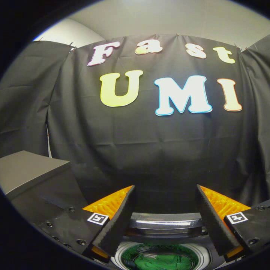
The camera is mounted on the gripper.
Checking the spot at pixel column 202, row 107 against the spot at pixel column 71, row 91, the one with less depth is the spot at pixel column 202, row 107.
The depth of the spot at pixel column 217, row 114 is 64.9 cm.
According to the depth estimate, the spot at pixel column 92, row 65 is 85.5 cm from the camera.
